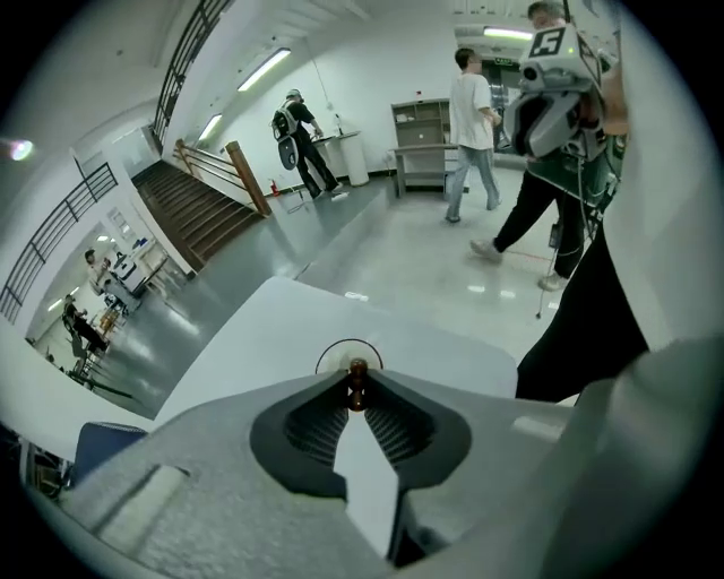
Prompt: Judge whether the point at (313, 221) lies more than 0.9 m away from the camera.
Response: yep

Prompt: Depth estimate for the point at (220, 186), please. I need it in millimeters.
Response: It's roughly 2523 mm from the lens.

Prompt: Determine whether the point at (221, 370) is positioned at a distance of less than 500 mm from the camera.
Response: yep

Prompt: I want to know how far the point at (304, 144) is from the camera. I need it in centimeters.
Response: About 203.7 cm from the camera.

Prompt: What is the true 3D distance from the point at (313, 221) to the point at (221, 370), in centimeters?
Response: Close to 180.4 cm.

